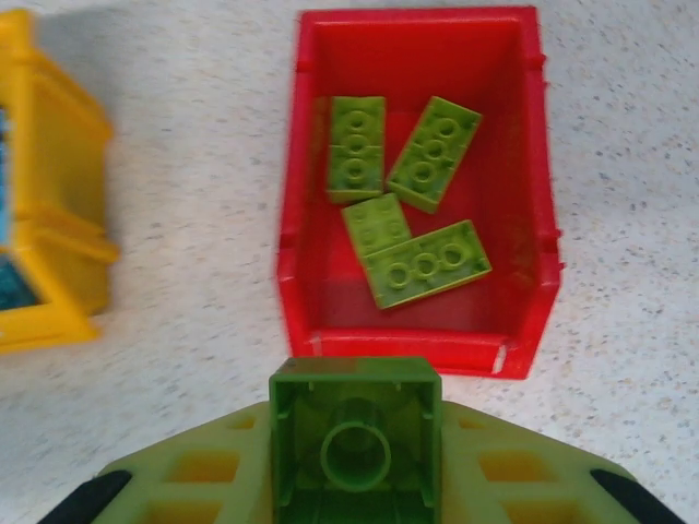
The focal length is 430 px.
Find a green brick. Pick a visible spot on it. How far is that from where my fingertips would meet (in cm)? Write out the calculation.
Where the fingertips would meet: pixel (357, 425), depth ≈ 9.3 cm
Green brick: pixel (355, 419), depth ≈ 7.7 cm
Forward = object depth − fingertip depth = 7.7 − 9.3 = -1.6 cm
Right of the fingertips ≈ -0.1 cm
Down from the fingertips ≈ -0.7 cm
Total distance = √(forward² + right² + down²) = √((-1.6)² + (-0.1)² + (-0.7)²) = 1.7 cm
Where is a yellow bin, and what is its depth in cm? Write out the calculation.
Location: (66, 164)
Edges: (58, 68), (58, 344)
Apparent size = 344 − 68 = 276 px
Real size ≈ 15.6 cm
Depth = focal length × real size / apparent size = 430 × 15.6 / 276 = 24.3 cm
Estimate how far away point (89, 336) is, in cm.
23.5
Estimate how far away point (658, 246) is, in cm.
25.3
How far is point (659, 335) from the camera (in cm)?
24.2
